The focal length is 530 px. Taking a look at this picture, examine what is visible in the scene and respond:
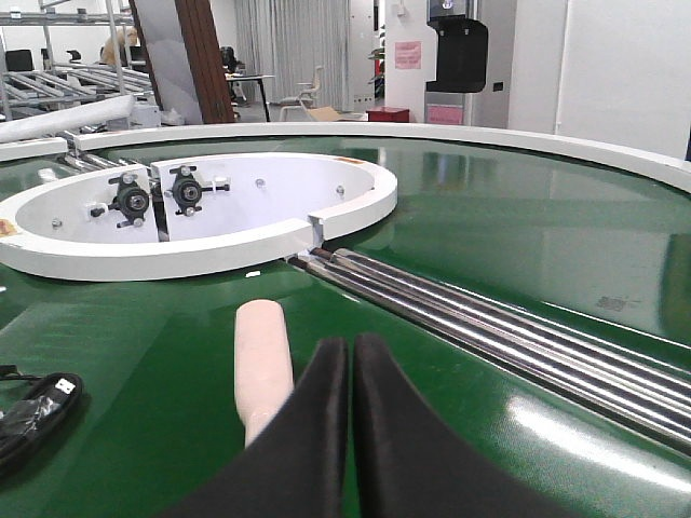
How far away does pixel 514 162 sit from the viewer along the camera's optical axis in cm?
120.3

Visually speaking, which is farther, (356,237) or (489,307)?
(356,237)

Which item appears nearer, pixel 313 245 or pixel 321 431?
pixel 321 431

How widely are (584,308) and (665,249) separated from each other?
215 millimetres

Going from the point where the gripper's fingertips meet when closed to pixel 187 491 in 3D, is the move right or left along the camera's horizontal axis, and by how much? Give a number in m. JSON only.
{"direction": "left", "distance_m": 0.097}

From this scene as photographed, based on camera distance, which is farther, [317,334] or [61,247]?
[61,247]

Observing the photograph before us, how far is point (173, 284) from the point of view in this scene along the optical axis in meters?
0.615

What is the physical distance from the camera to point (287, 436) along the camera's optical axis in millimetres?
77

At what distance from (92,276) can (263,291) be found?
8.01 inches

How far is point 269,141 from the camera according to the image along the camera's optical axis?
161.1 centimetres

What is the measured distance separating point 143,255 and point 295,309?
0.636 ft

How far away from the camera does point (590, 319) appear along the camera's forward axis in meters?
0.515

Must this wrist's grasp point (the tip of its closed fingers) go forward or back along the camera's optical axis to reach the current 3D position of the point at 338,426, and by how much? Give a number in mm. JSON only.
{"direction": "back", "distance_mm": 34}

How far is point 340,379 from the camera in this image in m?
0.097

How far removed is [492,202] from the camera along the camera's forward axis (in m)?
0.907

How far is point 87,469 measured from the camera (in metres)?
0.350

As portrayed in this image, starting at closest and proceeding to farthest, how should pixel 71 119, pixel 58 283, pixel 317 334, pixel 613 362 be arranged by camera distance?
pixel 613 362 < pixel 317 334 < pixel 58 283 < pixel 71 119

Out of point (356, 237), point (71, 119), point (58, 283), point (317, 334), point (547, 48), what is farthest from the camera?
point (547, 48)

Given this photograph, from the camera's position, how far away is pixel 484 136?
1.437 m

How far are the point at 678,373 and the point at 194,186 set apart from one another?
93.1cm

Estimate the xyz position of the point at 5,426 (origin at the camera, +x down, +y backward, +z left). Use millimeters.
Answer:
(124, -361, 228)

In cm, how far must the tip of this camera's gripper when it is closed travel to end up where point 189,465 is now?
27.7

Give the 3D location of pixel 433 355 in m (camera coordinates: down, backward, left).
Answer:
(0.098, -0.462, -0.077)

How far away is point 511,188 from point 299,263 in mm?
499

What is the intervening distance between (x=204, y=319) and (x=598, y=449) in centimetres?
36.3

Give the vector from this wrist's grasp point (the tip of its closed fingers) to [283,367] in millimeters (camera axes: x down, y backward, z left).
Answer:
(52, -230, 40)

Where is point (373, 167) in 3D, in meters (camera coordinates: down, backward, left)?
(-0.142, -1.012, -0.054)
